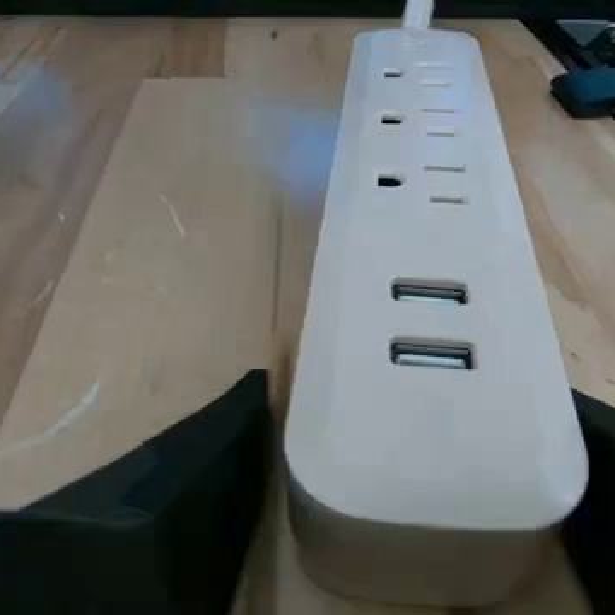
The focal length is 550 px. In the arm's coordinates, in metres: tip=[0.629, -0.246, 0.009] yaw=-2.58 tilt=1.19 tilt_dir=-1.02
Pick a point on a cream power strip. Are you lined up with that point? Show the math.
Cream power strip: at (434, 445)
Spot straight below the gripper: (400, 410)
Error right in the image ≈ 0.001 m
Error up in the image ≈ -0.025 m
Image right, in the arm's axes = (cos(yaw), sin(yaw)) = (cos(-2.58), sin(-2.58)) = (-0.846, -0.533)
Image up, in the arm's axes = (-sin(yaw), cos(yaw)) = (0.533, -0.846)
Move = error right * image right + error up * image up = 0.001 * (-0.846, -0.533) + (-0.025) * (0.533, -0.846) = (-0.014, 0.021) m
Target = tip + move = (0.629, -0.246) + (-0.014, 0.021) = (0.615, -0.225) m
Length of the move = sqrt((-0.014)^2 + 0.021^2) = 0.025 m
Lined up (within 0.02 m)? 0.025 >= 0.02, so no
